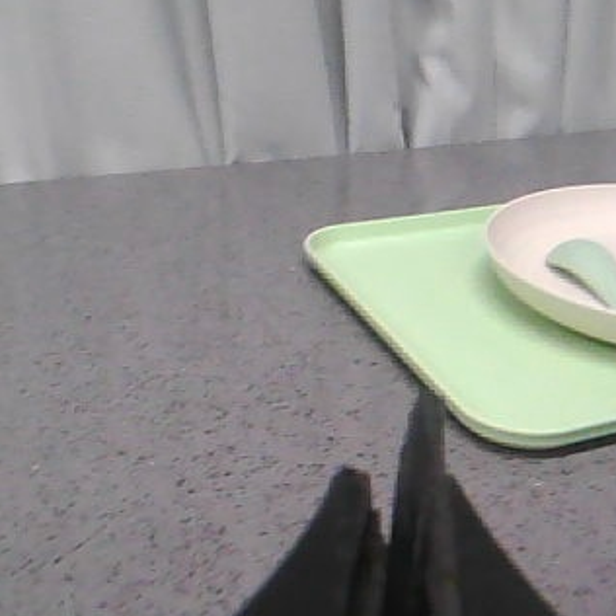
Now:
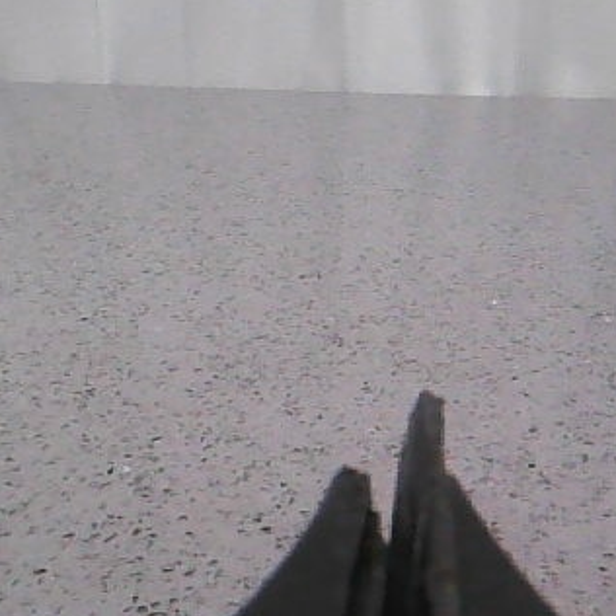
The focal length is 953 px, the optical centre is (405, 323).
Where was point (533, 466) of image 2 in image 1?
out of view
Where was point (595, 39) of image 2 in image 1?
[128, 115]
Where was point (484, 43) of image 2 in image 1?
[12, 128]
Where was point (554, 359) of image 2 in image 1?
[99, 526]
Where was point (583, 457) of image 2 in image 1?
out of view
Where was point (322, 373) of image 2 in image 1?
out of view
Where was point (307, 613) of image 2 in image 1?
on the gripper
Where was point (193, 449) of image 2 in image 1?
out of view
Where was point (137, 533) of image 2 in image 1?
out of view
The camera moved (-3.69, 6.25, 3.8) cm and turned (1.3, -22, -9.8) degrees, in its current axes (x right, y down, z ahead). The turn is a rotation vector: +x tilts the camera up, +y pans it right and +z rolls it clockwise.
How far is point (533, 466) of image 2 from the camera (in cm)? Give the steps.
Same point in image 1: out of view, so can't triangulate
Depth ≈ 27.5 cm
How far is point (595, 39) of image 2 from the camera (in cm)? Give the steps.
Same point in image 1: (128, 115)
Lens distortion: small
With the camera's turn undone = (128, 115) rotated by (-1.3, 22, 9.8) degrees = (536, 132)
Shift in y = 132 - 39 = 93 px
Pixels from centre = 132 - 323 = -191 px
Depth = (focal length × move down - pixels from centre × move ahead) / shift = (953 × 6.25 - (-191) × 3.8) / 93 = (5956.25 - (-725.8)) / 93 = 6682.05 / 93 = 71.9 cm
